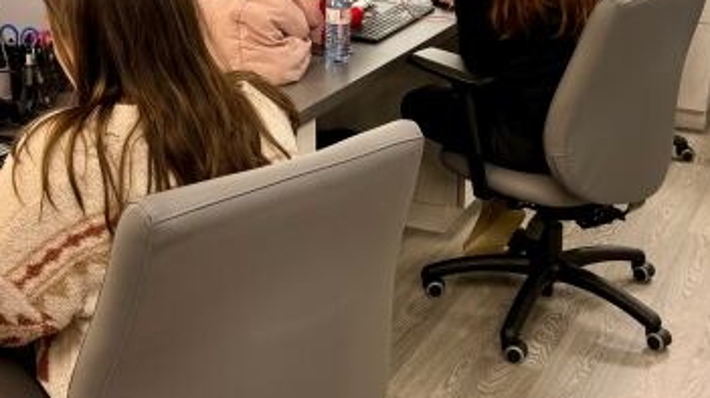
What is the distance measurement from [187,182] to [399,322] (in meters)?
1.60

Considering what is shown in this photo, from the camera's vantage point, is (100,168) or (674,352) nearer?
(100,168)

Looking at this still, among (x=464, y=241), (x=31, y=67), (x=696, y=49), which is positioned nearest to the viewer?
(x=31, y=67)

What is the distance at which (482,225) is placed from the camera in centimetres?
329

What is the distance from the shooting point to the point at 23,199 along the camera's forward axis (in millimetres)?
1405

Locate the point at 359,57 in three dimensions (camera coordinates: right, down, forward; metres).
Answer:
(0.01, -0.34, 2.76)

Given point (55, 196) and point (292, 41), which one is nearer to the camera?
point (55, 196)

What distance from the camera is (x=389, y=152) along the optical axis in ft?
4.20

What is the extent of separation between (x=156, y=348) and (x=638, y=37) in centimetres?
141

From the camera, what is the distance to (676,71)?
8.21ft

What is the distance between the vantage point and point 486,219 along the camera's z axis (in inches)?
129

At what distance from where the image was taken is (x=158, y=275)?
3.82 ft

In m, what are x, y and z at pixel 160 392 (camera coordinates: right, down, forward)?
(-0.22, 0.22, 1.31)

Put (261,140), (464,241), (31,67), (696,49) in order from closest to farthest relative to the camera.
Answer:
(261,140)
(31,67)
(464,241)
(696,49)

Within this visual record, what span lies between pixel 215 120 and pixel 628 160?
132 centimetres

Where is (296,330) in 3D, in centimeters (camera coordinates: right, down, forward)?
(-7, 15, 136)

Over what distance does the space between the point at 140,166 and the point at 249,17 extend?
121cm

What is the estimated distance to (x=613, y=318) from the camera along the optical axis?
2993 mm

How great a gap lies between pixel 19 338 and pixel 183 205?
19.5 inches

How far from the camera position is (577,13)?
2.60 meters

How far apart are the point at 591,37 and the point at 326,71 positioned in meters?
0.65

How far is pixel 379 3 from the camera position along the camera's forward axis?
130 inches

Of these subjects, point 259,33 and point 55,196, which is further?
point 259,33
